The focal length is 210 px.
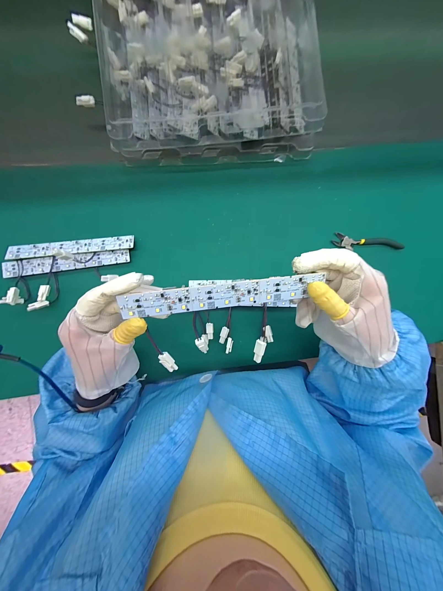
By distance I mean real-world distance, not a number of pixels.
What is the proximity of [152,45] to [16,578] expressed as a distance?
2.125 ft

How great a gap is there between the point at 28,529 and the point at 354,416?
387 millimetres

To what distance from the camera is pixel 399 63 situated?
2.047 ft

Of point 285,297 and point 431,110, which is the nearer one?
point 285,297

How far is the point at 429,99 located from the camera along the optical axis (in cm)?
60.4

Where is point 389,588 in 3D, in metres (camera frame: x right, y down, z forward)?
(0.104, 0.182, 0.129)

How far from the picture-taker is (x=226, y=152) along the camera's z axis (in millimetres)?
342

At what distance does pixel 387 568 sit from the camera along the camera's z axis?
0.14 metres

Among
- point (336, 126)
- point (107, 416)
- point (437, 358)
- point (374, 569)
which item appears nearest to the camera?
point (374, 569)

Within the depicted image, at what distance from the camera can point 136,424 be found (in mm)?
253

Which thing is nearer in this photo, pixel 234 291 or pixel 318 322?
pixel 234 291

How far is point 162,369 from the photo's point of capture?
0.37m

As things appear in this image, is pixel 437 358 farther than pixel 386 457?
Yes

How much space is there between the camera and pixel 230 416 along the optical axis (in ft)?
0.74

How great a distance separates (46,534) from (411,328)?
16.69 inches

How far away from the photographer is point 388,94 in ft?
2.20

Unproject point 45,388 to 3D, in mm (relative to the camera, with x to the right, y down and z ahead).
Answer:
(-209, 110, 247)

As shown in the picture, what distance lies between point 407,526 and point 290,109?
526 mm

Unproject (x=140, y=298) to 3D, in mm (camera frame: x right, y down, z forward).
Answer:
(-72, 3, 185)

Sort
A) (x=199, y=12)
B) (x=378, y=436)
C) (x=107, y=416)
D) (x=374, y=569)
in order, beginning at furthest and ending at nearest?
(x=199, y=12) → (x=378, y=436) → (x=107, y=416) → (x=374, y=569)

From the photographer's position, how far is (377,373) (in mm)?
218

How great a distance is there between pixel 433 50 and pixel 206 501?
108.9cm

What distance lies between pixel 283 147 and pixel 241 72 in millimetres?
120
